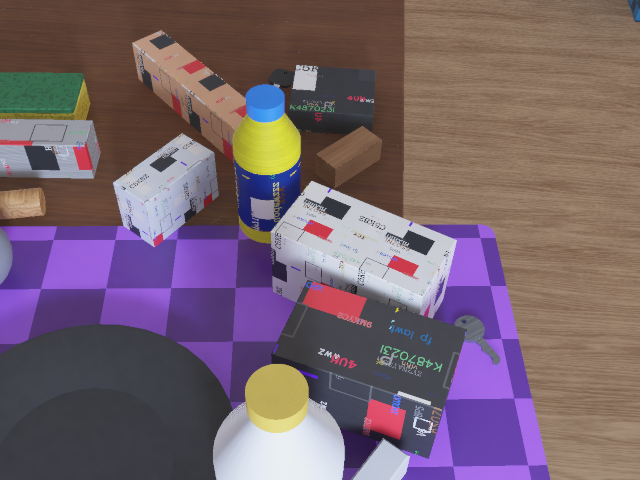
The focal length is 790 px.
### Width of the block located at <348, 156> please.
Best guess: 36 mm.

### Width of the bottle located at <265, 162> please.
Best guess: 53 mm.

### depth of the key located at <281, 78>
I'd say 848 mm.

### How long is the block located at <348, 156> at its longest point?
It's about 69 mm long.

